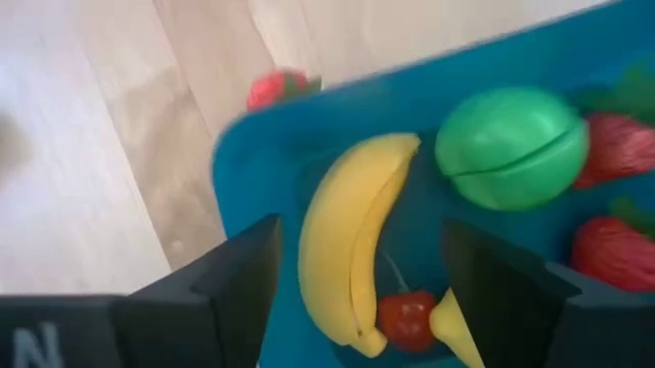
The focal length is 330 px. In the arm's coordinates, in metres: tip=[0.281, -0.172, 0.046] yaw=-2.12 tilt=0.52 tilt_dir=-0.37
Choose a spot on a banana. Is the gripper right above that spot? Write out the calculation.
Banana: at (362, 182)
Where the gripper would land: (358, 236)
Offset right in the image ≈ 0.001 m
Offset up in the image ≈ 0.021 m
Image right, in the arm's axes = (cos(yaw), sin(yaw)) = (cos(-2.12), sin(-2.12)) = (-0.522, -0.853)
Image up, in the arm's axes = (-sin(yaw), cos(yaw)) = (0.853, -0.522)
Move = offset right * image right + offset up * image up = 0.001 * (-0.522, -0.853) + 0.021 * (0.853, -0.522) = (0.017, -0.012) m
Target = tip + move = (0.281, -0.172) + (0.017, -0.012) = (0.298, -0.184) m
Distance to move = sqrt(0.017^2 + (-0.012)^2) = 0.021 m
Lined up (within 0.02 m)? 0.021 >= 0.02, so no
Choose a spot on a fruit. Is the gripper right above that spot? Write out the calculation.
Fruit: at (510, 147)
Where the gripper would land: (358, 236)
Offset right in the image ≈ 0.055 m
Offset up in the image ≈ 0.033 m
Image right, in the arm's axes = (cos(yaw), sin(yaw)) = (cos(-2.12), sin(-2.12)) = (-0.522, -0.853)
Image up, in the arm's axes = (-sin(yaw), cos(yaw)) = (0.853, -0.522)
Move = offset right * image right + offset up * image up = 0.055 * (-0.522, -0.853) + 0.033 * (0.853, -0.522) = (-0.001, -0.064) m
Target = tip + move = (0.281, -0.172) + (-0.001, -0.064) = (0.280, -0.236) m
Distance to move = sqrt((-0.001)^2 + (-0.064)^2) = 0.064 m
Lined up (within 0.02 m)? 0.064 >= 0.02, so no
